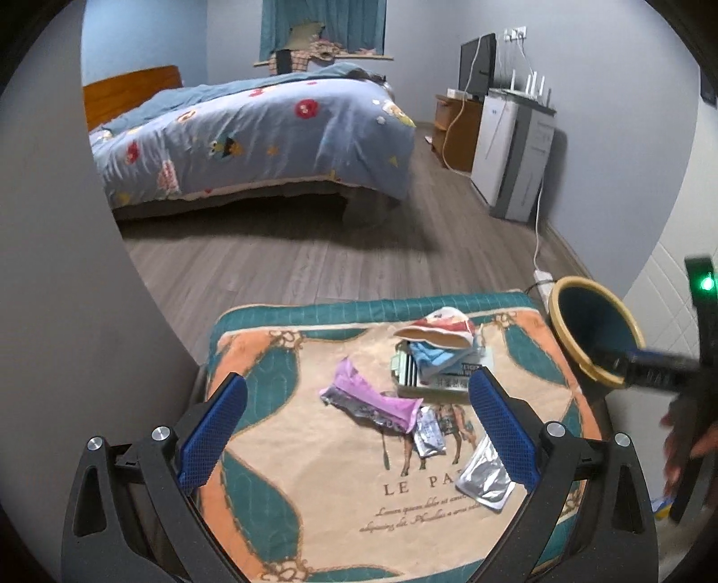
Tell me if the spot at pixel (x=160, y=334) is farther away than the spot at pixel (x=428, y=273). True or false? False
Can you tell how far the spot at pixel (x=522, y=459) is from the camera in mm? About 62 mm
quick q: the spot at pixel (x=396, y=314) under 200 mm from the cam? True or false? False
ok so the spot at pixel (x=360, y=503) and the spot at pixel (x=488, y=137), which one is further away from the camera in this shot The spot at pixel (x=488, y=137)
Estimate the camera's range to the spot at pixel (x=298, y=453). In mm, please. About 261 mm
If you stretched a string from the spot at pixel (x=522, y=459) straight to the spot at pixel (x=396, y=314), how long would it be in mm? About 332 mm
